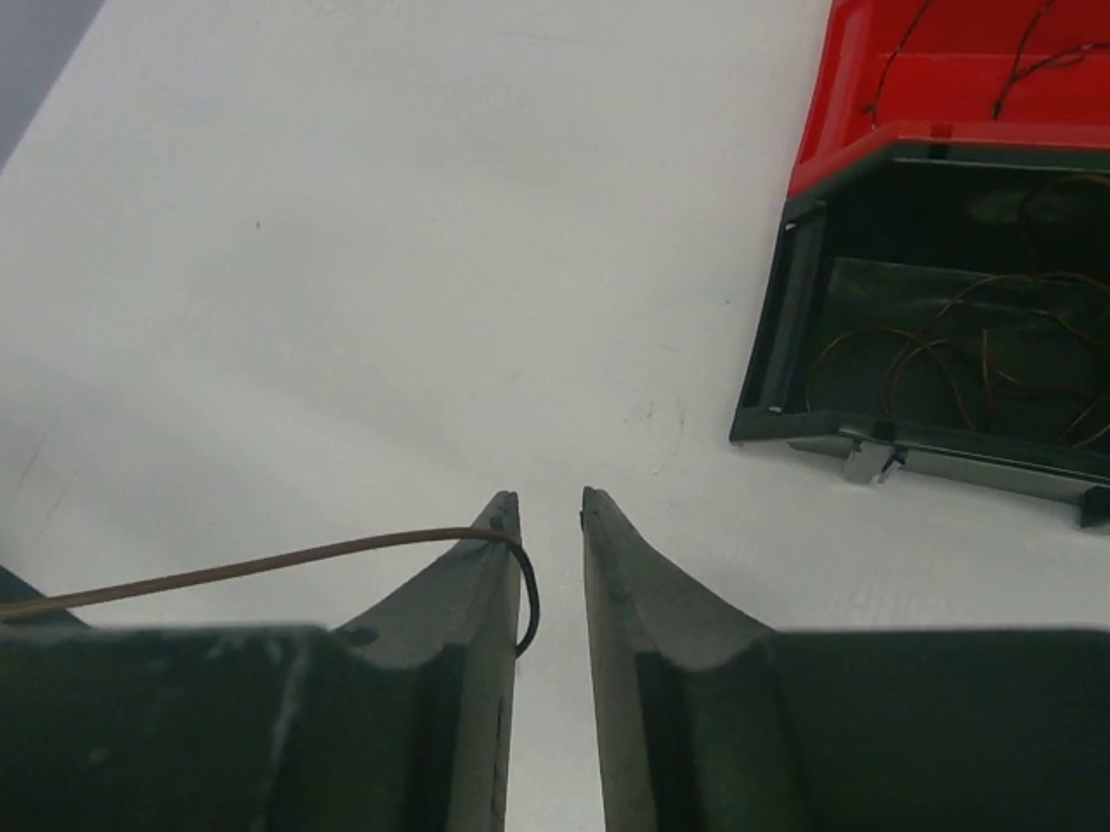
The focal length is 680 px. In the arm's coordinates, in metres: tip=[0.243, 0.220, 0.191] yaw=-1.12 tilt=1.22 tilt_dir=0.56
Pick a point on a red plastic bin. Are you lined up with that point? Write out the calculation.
Red plastic bin: pixel (927, 91)
Spot straight below the gripper: (666, 580)
Gap right in the image ≈ 0.145 m
Gap up in the image ≈ 0.235 m
Image right, in the arm's axes = (cos(yaw), sin(yaw)) = (cos(-1.12), sin(-1.12)) = (0.436, -0.900)
Image up, in the arm's axes = (-sin(yaw), cos(yaw)) = (0.900, 0.436)
Move = gap right × image right + gap up × image up = 0.145 × (0.436, -0.900) + 0.235 × (0.900, 0.436) = (0.275, -0.028) m
Goal = tip + move = (0.243, 0.220) + (0.275, -0.028) = (0.518, 0.192) m
Length of the move = √(0.275² + (-0.028)²) = 0.276 m
Lined up (within 0.02 m)? 0.276 ≥ 0.02, so no
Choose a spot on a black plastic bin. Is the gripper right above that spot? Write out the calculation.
Black plastic bin: pixel (911, 229)
Spot straight below the gripper: (666, 580)
Gap right in the image ≈ 0.119 m
Gap up in the image ≈ 0.143 m
Image right, in the arm's axes = (cos(yaw), sin(yaw)) = (cos(-1.12), sin(-1.12)) = (0.436, -0.900)
Image up, in the arm's axes = (-sin(yaw), cos(yaw)) = (0.900, 0.436)
Move = gap right × image right + gap up × image up = 0.119 × (0.436, -0.900) + 0.143 × (0.900, 0.436) = (0.181, -0.045) m
Goal = tip + move = (0.243, 0.220) + (0.181, -0.045) = (0.424, 0.175) m
Length of the move = √(0.181² + (-0.045)²) = 0.187 m
Lined up (within 0.02 m)? 0.187 ≥ 0.02, so no
